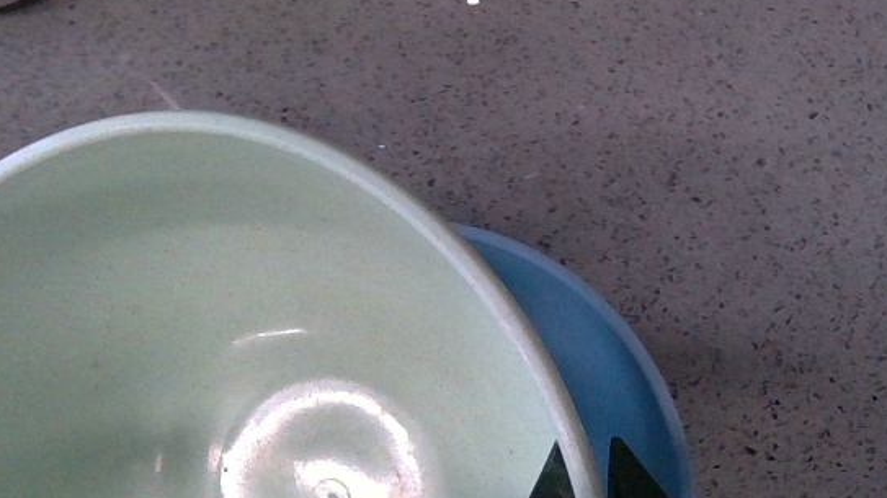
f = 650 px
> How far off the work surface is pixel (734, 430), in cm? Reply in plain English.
Measured up from the work surface, pixel (734, 430) is at 0.0 centimeters.
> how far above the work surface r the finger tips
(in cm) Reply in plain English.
The tool tip's height over the work surface is 9.3 centimeters.
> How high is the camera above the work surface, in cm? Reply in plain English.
The camera is 19.6 centimeters above the work surface.
